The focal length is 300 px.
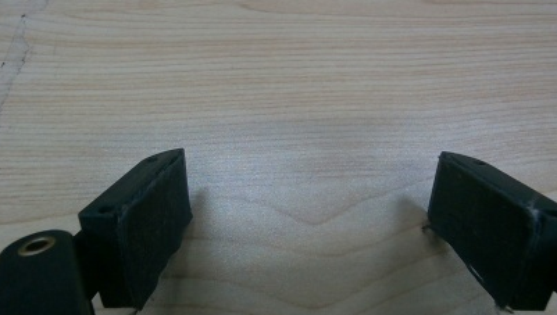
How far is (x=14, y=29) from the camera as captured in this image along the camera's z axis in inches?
5.88

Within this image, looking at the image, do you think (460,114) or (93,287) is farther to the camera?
(460,114)

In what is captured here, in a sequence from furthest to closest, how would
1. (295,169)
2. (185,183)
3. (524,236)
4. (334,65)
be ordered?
(334,65), (295,169), (185,183), (524,236)

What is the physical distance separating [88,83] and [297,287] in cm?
12.4

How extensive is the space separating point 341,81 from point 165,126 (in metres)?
0.077

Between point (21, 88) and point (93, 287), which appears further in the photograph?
point (21, 88)

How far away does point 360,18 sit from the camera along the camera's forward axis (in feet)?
0.486

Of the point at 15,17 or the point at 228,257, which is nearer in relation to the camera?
the point at 228,257

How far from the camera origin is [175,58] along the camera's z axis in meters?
0.140

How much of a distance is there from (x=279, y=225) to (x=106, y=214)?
5.9cm

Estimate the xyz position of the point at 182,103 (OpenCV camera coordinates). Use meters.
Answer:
(-0.041, -0.023, 0.129)

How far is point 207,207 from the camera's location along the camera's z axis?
0.110m

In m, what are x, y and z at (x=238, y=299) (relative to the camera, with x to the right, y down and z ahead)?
(-0.013, 0.046, 0.097)

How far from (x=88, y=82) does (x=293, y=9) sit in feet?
0.341

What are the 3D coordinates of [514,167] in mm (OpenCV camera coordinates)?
(90, 4, 113)

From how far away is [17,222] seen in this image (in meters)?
0.107

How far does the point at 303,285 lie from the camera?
99 mm

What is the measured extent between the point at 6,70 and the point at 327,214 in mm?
157

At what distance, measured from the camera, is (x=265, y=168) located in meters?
0.116

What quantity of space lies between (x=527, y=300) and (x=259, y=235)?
0.073 metres

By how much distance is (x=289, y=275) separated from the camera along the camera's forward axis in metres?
0.100

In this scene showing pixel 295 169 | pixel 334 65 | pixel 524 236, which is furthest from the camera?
pixel 334 65

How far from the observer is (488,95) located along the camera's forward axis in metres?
0.125
